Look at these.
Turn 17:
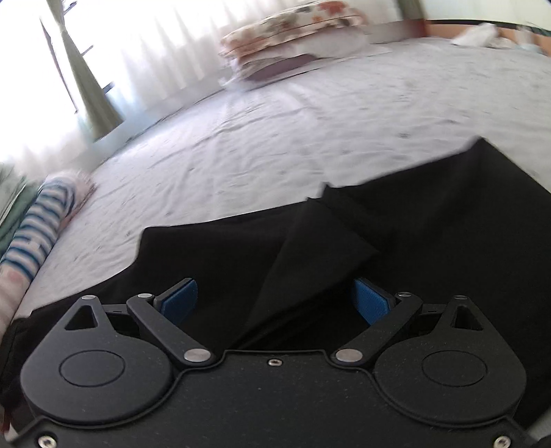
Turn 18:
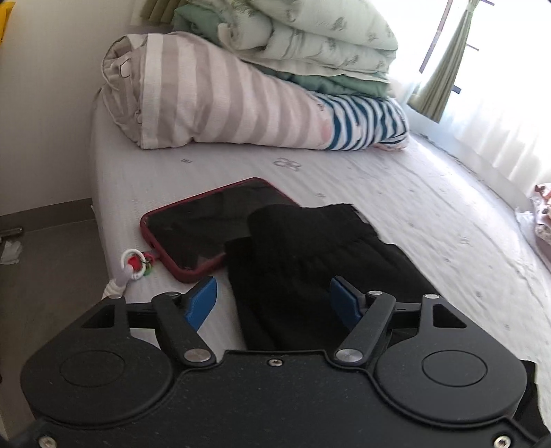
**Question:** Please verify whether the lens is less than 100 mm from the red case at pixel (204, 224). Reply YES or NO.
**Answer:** NO

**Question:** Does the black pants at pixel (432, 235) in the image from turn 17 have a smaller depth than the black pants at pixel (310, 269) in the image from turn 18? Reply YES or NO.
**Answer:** YES

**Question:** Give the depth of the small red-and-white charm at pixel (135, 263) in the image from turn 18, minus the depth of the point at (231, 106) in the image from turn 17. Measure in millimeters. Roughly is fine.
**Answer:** -725 mm

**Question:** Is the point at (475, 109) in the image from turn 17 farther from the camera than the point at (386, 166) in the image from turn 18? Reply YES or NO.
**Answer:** NO

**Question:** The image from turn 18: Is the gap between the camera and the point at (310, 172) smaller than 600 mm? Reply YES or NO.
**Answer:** YES

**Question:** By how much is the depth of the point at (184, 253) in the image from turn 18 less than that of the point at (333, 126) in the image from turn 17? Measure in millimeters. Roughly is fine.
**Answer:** 205 mm

